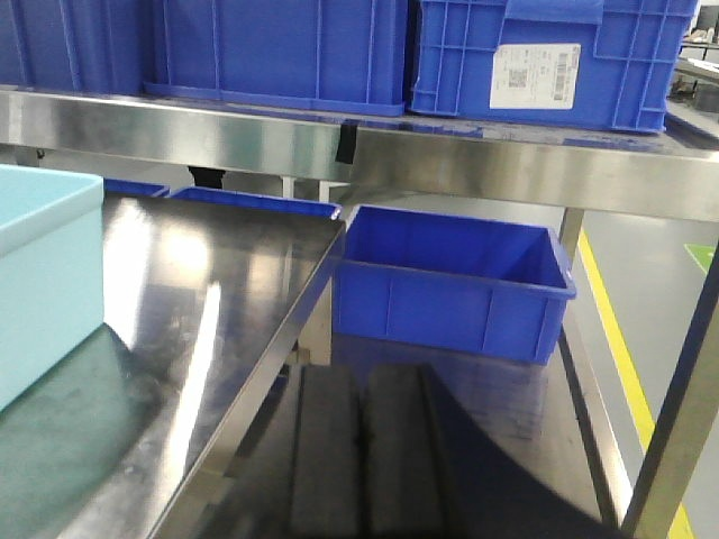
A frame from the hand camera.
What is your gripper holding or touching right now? My gripper doesn't appear to be holding or touching anything.
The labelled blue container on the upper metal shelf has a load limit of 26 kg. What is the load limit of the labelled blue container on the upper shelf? Its load limit is 26 kg.
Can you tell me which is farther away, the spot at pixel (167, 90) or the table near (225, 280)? spot at pixel (167, 90)
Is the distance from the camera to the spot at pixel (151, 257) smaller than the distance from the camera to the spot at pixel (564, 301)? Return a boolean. True
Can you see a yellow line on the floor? Yes, on the right.
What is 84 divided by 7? It's 12.
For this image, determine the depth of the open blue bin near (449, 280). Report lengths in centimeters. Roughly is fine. 103
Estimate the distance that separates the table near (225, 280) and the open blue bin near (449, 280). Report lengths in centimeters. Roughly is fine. 64
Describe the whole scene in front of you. I see an industrial-looking space with shiny metal surfaces and several blue plastic containers, some on a raised metal shelf and an open one lower down. A pale teal object is at the left edge, and a yellow line runs along the grey floor on the right. Dark, blurry gripper fingers show at the bottom of the view.
